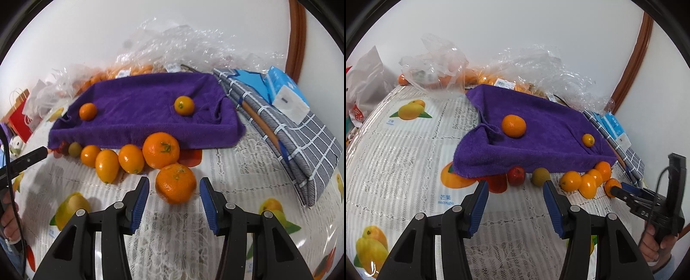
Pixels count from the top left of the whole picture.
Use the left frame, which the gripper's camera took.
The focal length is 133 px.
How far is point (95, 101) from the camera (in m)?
0.284
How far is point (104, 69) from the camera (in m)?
0.406
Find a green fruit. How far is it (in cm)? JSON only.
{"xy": [75, 149], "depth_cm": 16.9}
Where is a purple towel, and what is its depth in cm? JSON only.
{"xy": [150, 112], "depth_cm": 23.1}
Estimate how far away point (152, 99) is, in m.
0.262
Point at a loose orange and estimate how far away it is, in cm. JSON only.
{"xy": [176, 183], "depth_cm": 11.7}
